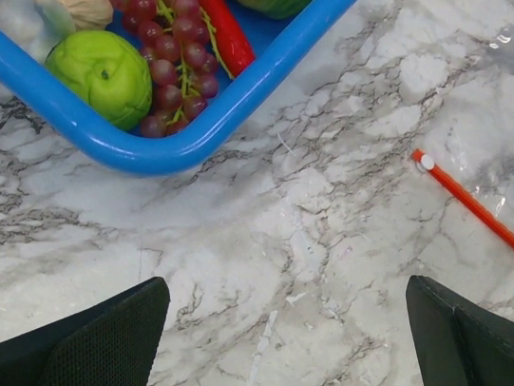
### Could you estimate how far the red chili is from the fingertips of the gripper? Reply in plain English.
Straight-line range from the fingertips to the red chili: 9.7 inches.

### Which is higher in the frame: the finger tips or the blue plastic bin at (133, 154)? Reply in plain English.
In the frame, the blue plastic bin at (133, 154) appears higher than the finger tips.

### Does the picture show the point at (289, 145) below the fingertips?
No.

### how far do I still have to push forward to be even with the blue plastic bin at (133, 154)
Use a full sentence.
The approach depth from the fingertips to the blue plastic bin is about 2.8 inches.

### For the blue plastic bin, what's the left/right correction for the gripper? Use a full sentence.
In the left-right direction, the blue plastic bin is displaced from the claw by 2.9 inches to the left.

